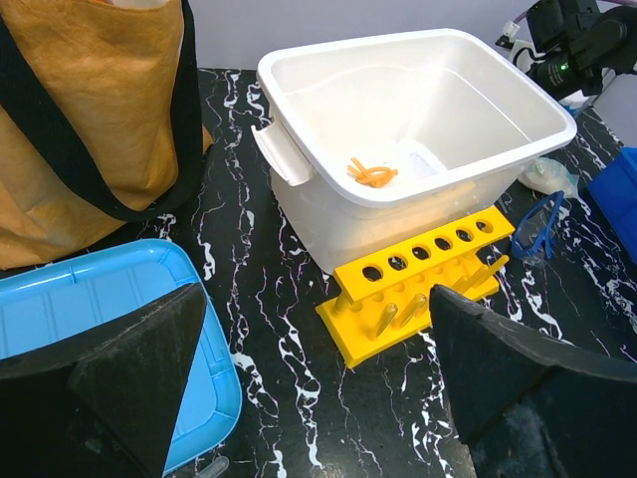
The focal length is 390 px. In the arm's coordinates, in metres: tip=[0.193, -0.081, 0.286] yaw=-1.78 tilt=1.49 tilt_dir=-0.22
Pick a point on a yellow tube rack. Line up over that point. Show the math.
Yellow tube rack: at (379, 323)
Spot straight below the gripper: (270, 428)
Gap right in the image ≈ 0.102 m
Gap up in the image ≈ 0.094 m
Image right, in the arm's axes = (cos(yaw), sin(yaw)) = (cos(-1.78), sin(-1.78)) = (-0.208, -0.978)
Image up, in the arm's axes = (-sin(yaw), cos(yaw)) = (0.978, -0.208)
Move = gap right · image right + gap up · image up = 0.102 · (-0.208, -0.978) + 0.094 · (0.978, -0.208) = (0.071, -0.119) m
Target = tip + move = (0.193, -0.081) + (0.071, -0.119) = (0.264, -0.200) m
Distance to move = √(0.071² + (-0.119)²) = 0.139 m
Lined up already (within 0.02 m)? 0.139 ≥ 0.02, so no
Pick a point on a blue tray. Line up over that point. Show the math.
Blue tray: at (52, 303)
Spot straight below the gripper: (270, 428)
Gap right in the image ≈ -0.235 m
Gap up in the image ≈ 0.109 m
Image right, in the arm's axes = (cos(yaw), sin(yaw)) = (cos(-1.78), sin(-1.78)) = (-0.208, -0.978)
Image up, in the arm's axes = (-sin(yaw), cos(yaw)) = (0.978, -0.208)
Move = gap right · image right + gap up · image up = -0.235 · (-0.208, -0.978) + 0.109 · (0.978, -0.208) = (0.155, 0.207) m
Target = tip + move = (0.193, -0.081) + (0.155, 0.207) = (0.348, 0.126) m
Distance to move = √(0.155² + 0.207²) = 0.259 m
Lined up already (within 0.02 m)? 0.259 ≥ 0.02, so no
